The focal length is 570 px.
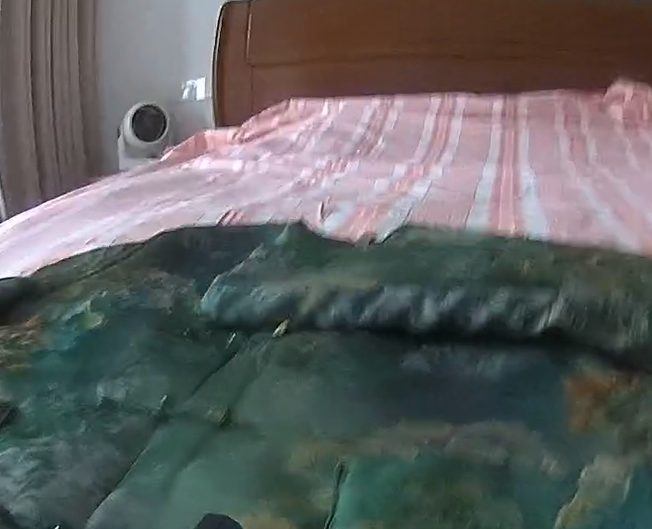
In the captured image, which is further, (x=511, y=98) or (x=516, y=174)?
(x=511, y=98)

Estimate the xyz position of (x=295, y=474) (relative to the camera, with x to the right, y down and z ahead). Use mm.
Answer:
(-15, 89, 234)

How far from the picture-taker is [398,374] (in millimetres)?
307

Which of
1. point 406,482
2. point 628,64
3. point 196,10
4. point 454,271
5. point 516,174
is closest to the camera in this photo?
point 406,482

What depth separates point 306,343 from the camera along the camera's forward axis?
0.351 m

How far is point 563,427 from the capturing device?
24.3 cm

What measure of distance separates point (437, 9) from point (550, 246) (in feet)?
5.490

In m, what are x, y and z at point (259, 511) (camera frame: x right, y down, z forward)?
(-0.030, 0.097, 0.214)

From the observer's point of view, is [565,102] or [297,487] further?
[565,102]

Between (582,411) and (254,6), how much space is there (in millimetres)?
2120

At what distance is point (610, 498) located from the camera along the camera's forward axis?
19.1 centimetres

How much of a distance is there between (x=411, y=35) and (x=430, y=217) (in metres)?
1.306

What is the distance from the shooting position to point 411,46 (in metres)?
1.871

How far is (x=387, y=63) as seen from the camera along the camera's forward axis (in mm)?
1909

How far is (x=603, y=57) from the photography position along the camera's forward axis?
1.667 m

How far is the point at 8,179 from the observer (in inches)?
84.25

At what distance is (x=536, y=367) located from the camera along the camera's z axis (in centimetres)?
29.7

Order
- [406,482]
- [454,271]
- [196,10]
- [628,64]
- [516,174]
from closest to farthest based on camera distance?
1. [406,482]
2. [454,271]
3. [516,174]
4. [628,64]
5. [196,10]

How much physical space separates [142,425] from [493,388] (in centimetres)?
18.7

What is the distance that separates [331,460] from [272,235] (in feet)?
1.162

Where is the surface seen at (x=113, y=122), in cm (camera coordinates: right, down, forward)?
(-103.3, -68.9, 253.4)

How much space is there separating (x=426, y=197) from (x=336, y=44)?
1242 mm

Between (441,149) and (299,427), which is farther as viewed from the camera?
(441,149)
